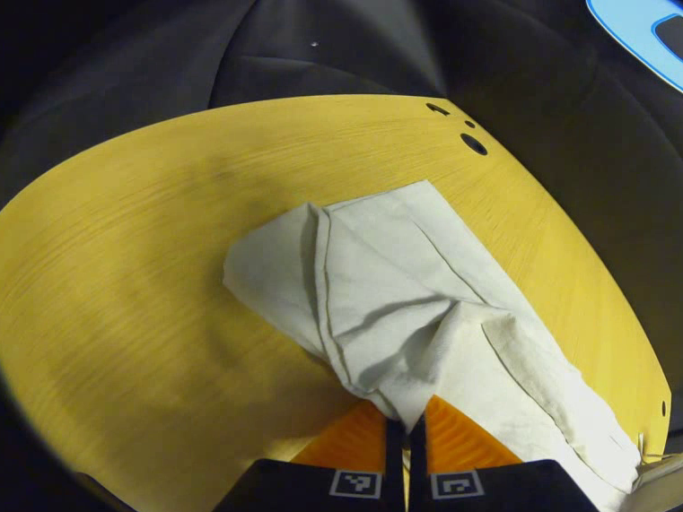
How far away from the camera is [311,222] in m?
0.157

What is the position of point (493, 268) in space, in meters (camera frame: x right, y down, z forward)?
(0.129, 0.011, 0.220)

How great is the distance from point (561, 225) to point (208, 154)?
20.47 inches

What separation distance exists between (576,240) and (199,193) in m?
0.566

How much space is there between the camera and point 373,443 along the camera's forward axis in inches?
3.19

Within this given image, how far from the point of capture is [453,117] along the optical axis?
42.8cm

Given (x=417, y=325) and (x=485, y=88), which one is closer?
(x=417, y=325)

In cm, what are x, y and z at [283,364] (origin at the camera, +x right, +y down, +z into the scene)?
(-2.9, 5.6, 12.4)

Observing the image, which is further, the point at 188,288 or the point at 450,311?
the point at 450,311

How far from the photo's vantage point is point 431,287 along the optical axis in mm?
174

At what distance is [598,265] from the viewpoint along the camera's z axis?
0.397 m

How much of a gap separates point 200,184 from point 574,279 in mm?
455

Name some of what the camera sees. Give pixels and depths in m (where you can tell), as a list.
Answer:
- pale cotton trousers (407, 301): 0.156 m
- yellow wooden table (128, 301)

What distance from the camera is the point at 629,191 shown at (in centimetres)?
29.8

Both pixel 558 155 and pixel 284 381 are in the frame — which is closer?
pixel 284 381

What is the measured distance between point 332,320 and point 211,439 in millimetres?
88

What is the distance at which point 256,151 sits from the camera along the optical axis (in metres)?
0.194

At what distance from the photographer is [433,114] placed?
0.396 m
